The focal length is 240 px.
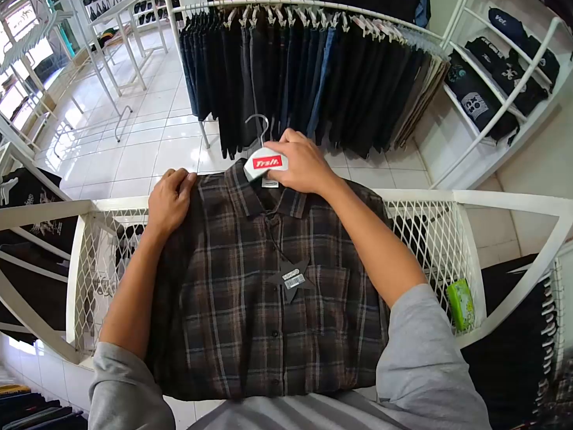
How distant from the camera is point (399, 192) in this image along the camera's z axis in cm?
52.2

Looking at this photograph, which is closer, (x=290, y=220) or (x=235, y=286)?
(x=235, y=286)

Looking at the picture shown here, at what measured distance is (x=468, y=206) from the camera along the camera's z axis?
20.18 inches

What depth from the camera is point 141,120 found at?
188.6 cm

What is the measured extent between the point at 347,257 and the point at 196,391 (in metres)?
0.365

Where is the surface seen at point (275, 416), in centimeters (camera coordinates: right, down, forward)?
(-0.8, 28.1, 24.9)

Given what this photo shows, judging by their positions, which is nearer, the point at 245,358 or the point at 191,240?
the point at 245,358

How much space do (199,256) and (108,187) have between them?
1809 mm

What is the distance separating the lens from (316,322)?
38.7 cm

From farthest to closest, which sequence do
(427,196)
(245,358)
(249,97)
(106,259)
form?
(249,97), (427,196), (106,259), (245,358)

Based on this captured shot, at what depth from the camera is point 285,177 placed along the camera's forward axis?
41.6cm

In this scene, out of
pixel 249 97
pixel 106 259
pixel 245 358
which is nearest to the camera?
pixel 245 358

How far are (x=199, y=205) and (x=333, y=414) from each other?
0.408 metres

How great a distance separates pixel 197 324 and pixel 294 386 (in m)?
0.200

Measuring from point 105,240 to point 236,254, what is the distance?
0.301 m

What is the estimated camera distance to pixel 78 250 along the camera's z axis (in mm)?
387

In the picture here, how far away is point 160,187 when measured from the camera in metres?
0.374

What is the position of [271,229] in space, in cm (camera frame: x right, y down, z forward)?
(-2.7, 2.7, 44.5)

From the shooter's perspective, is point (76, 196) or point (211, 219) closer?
point (211, 219)

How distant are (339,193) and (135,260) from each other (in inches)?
13.36

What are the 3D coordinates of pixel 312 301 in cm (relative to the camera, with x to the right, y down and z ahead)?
(4.8, 15.2, 40.5)

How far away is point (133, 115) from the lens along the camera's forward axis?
1886 millimetres

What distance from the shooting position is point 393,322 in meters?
0.308
